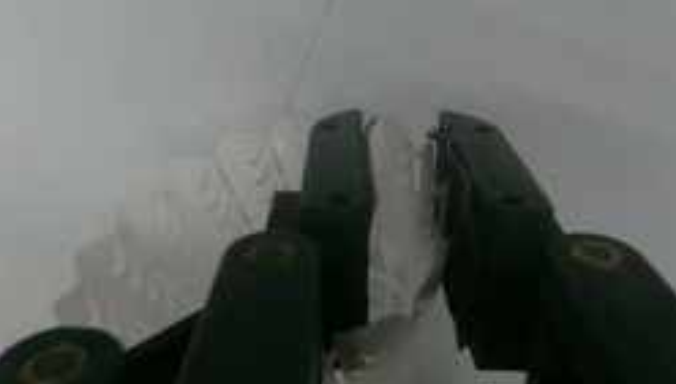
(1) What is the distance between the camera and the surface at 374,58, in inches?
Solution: 6 inches
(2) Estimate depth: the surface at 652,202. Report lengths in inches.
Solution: 5 inches
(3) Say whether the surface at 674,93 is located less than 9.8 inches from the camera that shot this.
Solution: Yes
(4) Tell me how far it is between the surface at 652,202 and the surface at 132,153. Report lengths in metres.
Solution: 0.13 metres
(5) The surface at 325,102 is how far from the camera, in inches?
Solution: 6 inches
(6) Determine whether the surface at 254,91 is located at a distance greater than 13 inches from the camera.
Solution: No
